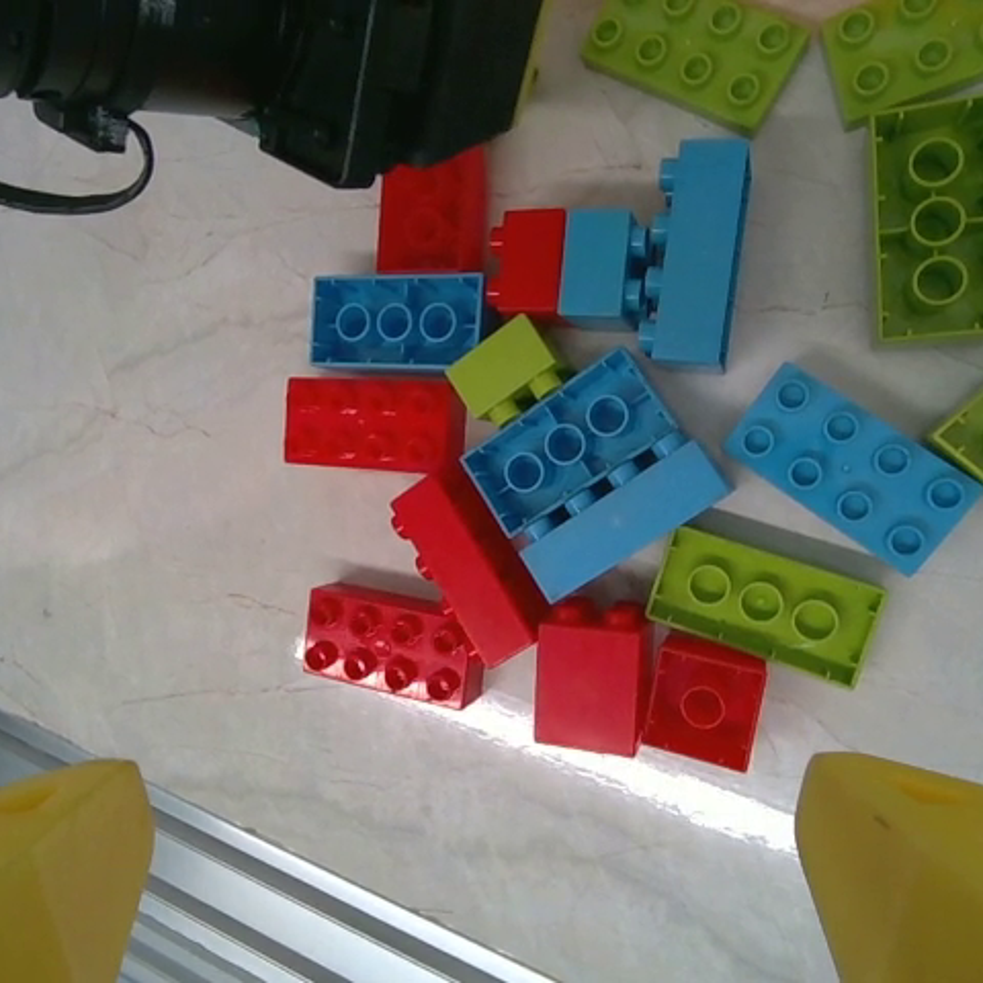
- Which way should the light blue lego at (674,490) be pushed to move it toward the nearest side edge of the photo, left or right?
A) right
B) left
- A) right
- If x-coordinates increased from the right edge toward the left edge, would the blue brick at (842,461) have a higher x-coordinate than the light blue lego at (674,490)?
A) yes
B) no
- B) no
- Would the test x < width / 2 evaluate to true for the blue brick at (842,461)?
A) yes
B) no
- B) no
